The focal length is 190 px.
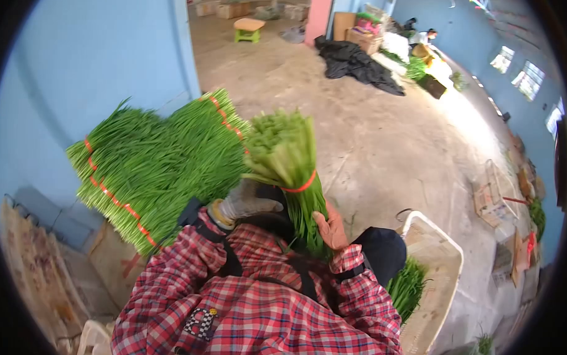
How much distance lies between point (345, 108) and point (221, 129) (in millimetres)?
1054

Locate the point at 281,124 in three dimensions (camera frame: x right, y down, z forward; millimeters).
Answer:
(-3, -74, 260)

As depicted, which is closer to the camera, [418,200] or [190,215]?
[190,215]

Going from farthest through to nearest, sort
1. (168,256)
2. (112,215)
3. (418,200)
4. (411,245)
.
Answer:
(418,200) > (411,245) > (112,215) > (168,256)

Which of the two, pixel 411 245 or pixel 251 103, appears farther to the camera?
pixel 251 103

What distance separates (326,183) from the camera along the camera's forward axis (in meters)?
1.068

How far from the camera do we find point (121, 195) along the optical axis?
57.3cm

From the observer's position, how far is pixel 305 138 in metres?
0.260

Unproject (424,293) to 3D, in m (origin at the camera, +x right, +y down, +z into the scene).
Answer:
(0.734, 0.621, 0.643)

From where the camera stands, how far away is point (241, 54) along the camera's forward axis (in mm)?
1878

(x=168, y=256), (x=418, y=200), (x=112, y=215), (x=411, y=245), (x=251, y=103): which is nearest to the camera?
(x=168, y=256)

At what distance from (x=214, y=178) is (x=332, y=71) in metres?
1.670

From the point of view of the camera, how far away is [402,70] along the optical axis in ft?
7.667

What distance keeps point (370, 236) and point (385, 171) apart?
818 mm

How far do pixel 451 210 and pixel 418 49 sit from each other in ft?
12.950

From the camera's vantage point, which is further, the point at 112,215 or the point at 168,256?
the point at 112,215

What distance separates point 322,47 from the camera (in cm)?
199.1

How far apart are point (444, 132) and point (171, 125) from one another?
2.490m

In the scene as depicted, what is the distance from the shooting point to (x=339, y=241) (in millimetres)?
396

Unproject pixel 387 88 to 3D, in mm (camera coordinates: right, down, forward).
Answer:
(1221, -1010, 1789)

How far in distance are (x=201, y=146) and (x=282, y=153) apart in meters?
0.732

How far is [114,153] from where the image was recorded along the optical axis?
558mm

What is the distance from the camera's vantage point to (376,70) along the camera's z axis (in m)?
1.846
